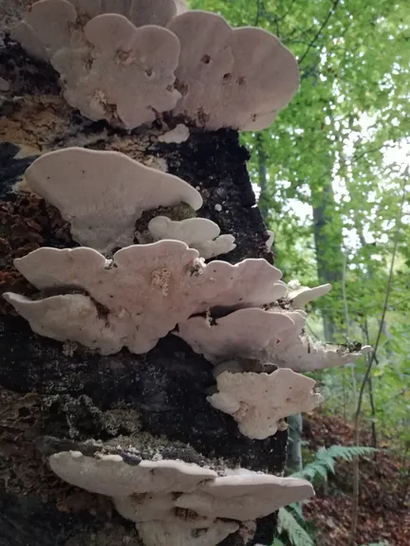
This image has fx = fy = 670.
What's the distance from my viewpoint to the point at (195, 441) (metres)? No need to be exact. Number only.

0.48

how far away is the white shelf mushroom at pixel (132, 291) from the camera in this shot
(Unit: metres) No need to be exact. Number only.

0.47

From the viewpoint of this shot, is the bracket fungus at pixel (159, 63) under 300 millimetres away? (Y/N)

N.

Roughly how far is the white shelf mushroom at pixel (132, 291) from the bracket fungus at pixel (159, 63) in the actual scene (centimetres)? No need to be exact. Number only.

17

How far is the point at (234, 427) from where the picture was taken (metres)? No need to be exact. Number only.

0.49

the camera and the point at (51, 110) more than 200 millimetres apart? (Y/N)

Y.

